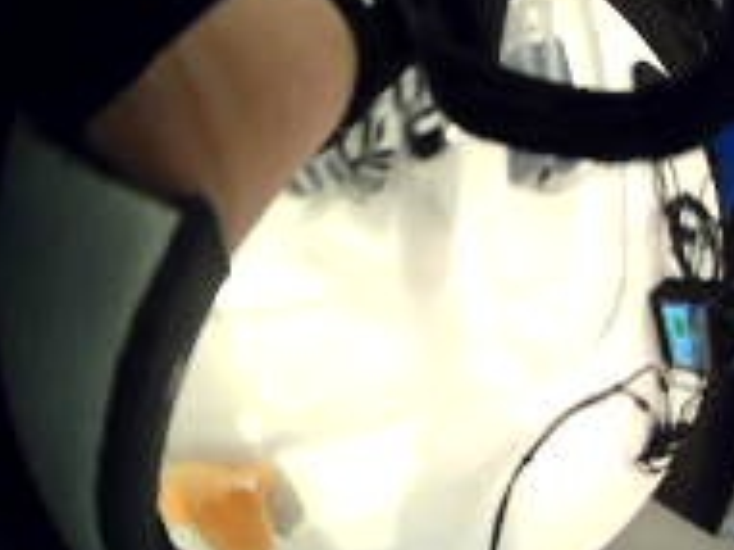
Input: Tell me how far into the scene pixel 620,59 sits, measured from the camera. No need to be exact. Don't use digits.
Output: Twenty-three centimetres
Input: For the log: distance between pixel 643,478 and pixel 628,463? No need to be exact. Don't use digits.
Output: Seven centimetres
Input: Check: pixel 643,478 nearer than 10 centimetres to camera?
Output: No
Input: Find the depth of pixel 659,178. No need to be exact. Don't use digits.
Output: Twenty-three centimetres
